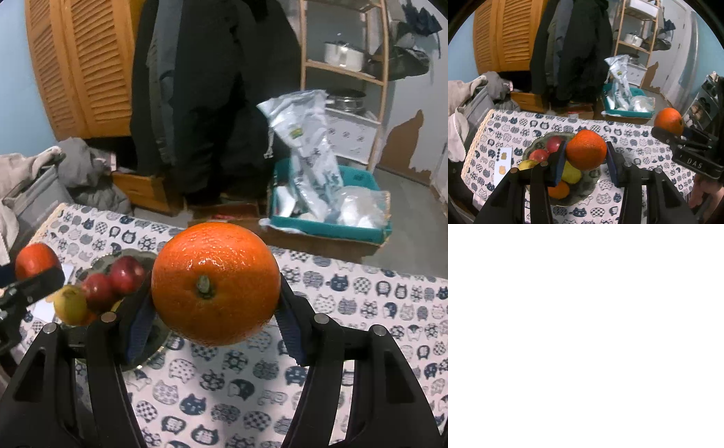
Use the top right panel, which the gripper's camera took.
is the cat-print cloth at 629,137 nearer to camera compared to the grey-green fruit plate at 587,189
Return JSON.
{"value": false}
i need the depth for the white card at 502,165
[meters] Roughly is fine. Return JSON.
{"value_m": 0.26}
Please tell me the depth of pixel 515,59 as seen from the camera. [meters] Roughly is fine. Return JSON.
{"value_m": 0.55}
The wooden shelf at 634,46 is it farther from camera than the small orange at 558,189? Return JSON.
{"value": true}
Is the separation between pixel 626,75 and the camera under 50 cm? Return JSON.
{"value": false}
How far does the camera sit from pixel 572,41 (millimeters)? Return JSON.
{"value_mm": 418}
